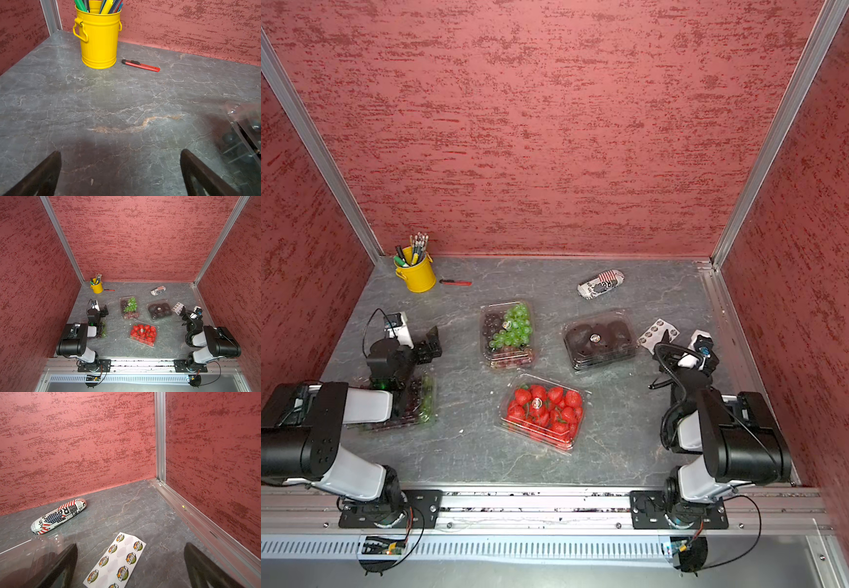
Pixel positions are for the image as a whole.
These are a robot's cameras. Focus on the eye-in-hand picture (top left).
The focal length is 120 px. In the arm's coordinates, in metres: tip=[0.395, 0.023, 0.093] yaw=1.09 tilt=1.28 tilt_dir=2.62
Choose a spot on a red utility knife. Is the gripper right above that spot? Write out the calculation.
Red utility knife: at (141, 65)
Where the gripper would land: (113, 181)
Offset right in the picture ~ 0.063 m
Offset up in the picture ~ 0.231 m
Picture right, in the arm's axes = (cos(yaw), sin(yaw)) = (cos(1.09), sin(1.09)) = (0.462, 0.887)
Picture up, in the arm's axes = (-sin(yaw), cos(yaw)) = (-0.887, 0.462)
Move = offset right * picture right + offset up * picture up = 0.063 * (0.462, 0.887) + 0.231 * (-0.887, 0.462) = (-0.176, 0.163) m
New position = tip + move = (0.395, 0.023) + (-0.176, 0.163) = (0.219, 0.186) m
Length of the move = sqrt((-0.176)**2 + 0.163**2) = 0.240 m
Lined up (within 0.02 m)? 0.240 >= 0.02, so no
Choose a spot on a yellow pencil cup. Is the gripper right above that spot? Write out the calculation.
Yellow pencil cup: at (99, 36)
Where the gripper would land: (113, 181)
Offset right in the picture ~ -0.043 m
Offset up in the picture ~ 0.209 m
Picture right, in the arm's axes = (cos(yaw), sin(yaw)) = (cos(1.09), sin(1.09)) = (0.462, 0.887)
Picture up, in the arm's axes = (-sin(yaw), cos(yaw)) = (-0.887, 0.462)
Move = offset right * picture right + offset up * picture up = -0.043 * (0.462, 0.887) + 0.209 * (-0.887, 0.462) = (-0.205, 0.058) m
New position = tip + move = (0.395, 0.023) + (-0.205, 0.058) = (0.190, 0.081) m
Length of the move = sqrt((-0.205)**2 + 0.058**2) = 0.213 m
Lined up (within 0.02 m)? 0.213 >= 0.02, so no
